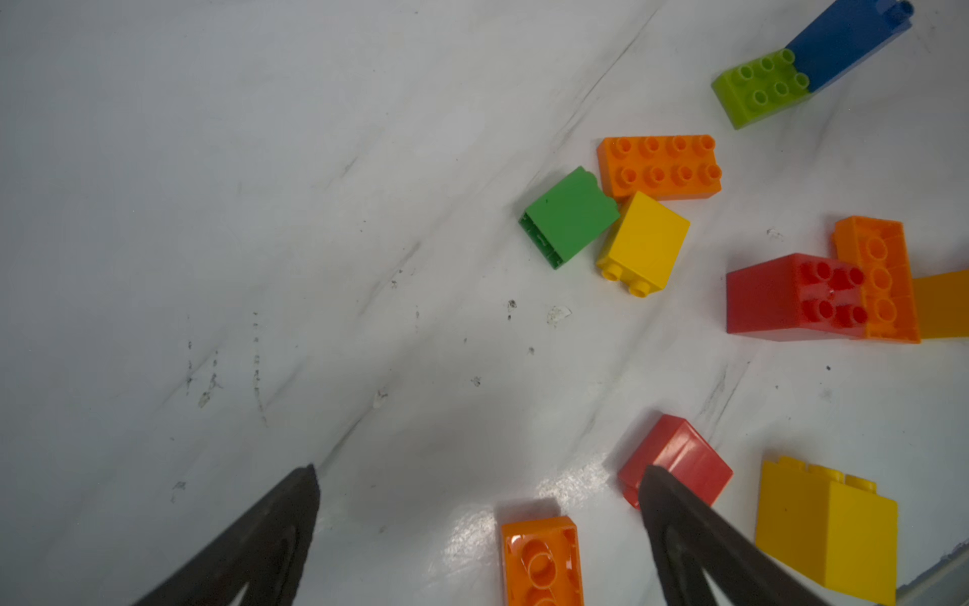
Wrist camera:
**Is 'go right' good advice for getting the gripper to the red brick at (677,461), judging by the camera view?
A) no
B) yes**
B) yes

**If we cropped this photo down to only its right half, would the red brick at (677,461) still be in it?
A) no
B) yes**
B) yes

